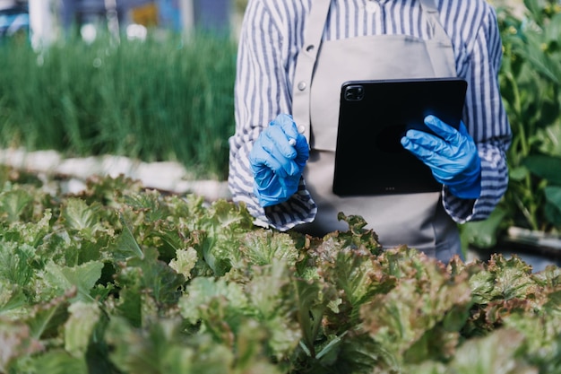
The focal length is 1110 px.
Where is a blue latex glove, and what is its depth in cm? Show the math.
Pixel: (278, 160)
Edge pixels: (270, 204), (287, 115)
Size in pixels = √((287 − 270)² + (204 − 115)²) = 91 px
Physical size ≈ 12.4 cm
Depth = focal length × physical size / size in pixels = 1110 × 12.4 / 91 = 151.3 cm
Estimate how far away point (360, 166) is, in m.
1.635
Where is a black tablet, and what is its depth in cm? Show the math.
Pixel: (385, 131)
Edge pixels: (336, 194), (438, 78)
Size in pixels = √((438 − 336)² + (194 − 78)²) = 154 px
Physical size ≈ 22.1 cm
Depth = focal length × physical size / size in pixels = 1110 × 22.1 / 154 = 159.3 cm
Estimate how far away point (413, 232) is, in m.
1.703
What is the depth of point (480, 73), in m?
1.710
